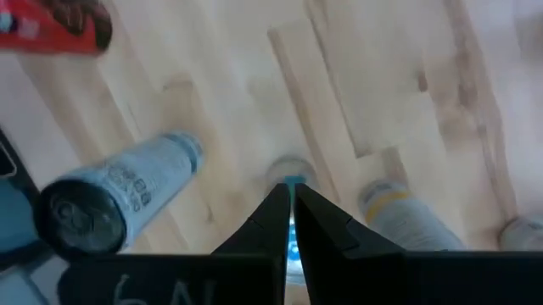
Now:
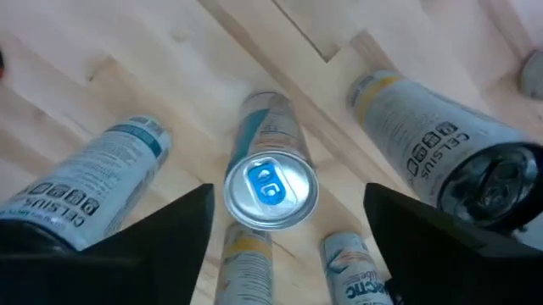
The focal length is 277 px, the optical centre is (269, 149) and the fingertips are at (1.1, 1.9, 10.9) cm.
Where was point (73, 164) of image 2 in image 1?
[139, 156]
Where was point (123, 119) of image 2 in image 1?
[174, 130]
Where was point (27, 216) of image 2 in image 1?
[108, 187]
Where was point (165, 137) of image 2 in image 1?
[201, 159]
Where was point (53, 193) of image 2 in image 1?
[126, 175]
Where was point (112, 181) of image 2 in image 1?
[162, 182]
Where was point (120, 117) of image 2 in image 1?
[170, 126]
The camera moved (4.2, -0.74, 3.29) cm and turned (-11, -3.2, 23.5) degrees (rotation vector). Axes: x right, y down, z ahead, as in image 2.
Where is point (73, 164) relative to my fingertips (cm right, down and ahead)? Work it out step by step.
Same point in image 1: (139, 156)
Lens distortion: small
Corrected for the turn = (139, 156) rotated by (11, 3.2, -23.5) degrees = (160, 152)
Parallax in x = 160 − 73 = 87 px
Pixels from centre = 160 − 269 = -109 px
Depth = (focal length × move right − pixels from centre × move ahead) ÷ parallax = (277 × 4.2 − (-109) × 3.29) ÷ 87 = (1163.4 − (-358.61)) ÷ 87 = 1522.01 ÷ 87 = 17.5 cm
Right of the camera ≈ -12.6 cm
Down from the camera ≈ 1.0 cm
From the fingertips = (right, down, depth) − fingertips = (-12.6, 1.0, 17.5) − (1.1, 1.9, 10.9) = (-13.7, -0.9, 6.6) cm
Between the fingers? no
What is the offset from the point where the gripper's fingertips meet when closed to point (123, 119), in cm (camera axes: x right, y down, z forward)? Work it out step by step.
Same point in image 1: (174, 130)
Lens distortion: small
Corrected for the turn = (174, 130) rotated by (11, 3.2, -23.5) degrees = (179, 115)
Parallax in x = 179 − 123 = 56 px
Pixels from centre = 179 − 269 = -90 px
Depth = (focal length × move right − pixels from centre × move ahead) ÷ parallax = (277 × 4.2 − (-90) × 3.29) ÷ 56 = (1163.4 − (-296.1)) ÷ 56 = 1459.5 ÷ 56 = 26.1 cm
Right of the camera = (x − centre x) × depth ÷ focal length = (123 − 269) × 26.1 ÷ 277 = -13.8 cm
Down from the camera = (y − centre y) × depth ÷ focal length = (119 − 149) × 26.1 ÷ 277 = -2.8 cm
From the fingertips = (right, down, depth) − fingertips = (-13.8, -2.8, 26.1) − (1.1, 1.9, 10.9) = (-14.9, -4.7, 15.2) cm
Between the fingers? no
